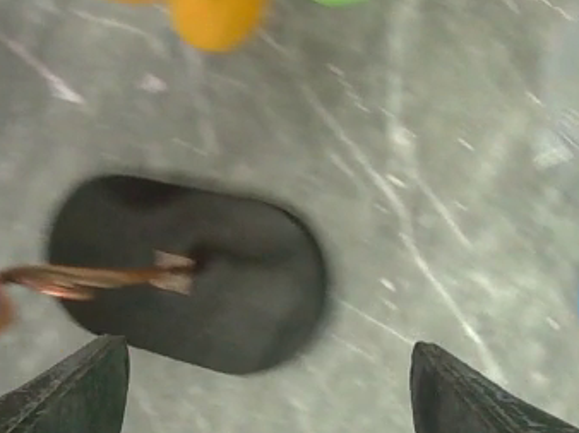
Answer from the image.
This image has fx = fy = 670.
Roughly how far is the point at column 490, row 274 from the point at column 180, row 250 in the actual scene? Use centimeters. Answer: roughly 20.6 centimeters
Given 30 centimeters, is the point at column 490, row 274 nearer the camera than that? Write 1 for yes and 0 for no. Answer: 0
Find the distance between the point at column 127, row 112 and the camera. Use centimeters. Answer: roughly 50.0 centimeters
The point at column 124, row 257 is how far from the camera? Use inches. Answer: roughly 18.9 inches
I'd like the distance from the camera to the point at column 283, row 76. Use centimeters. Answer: roughly 46.2 centimeters
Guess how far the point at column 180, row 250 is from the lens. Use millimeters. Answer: roughly 464 millimeters
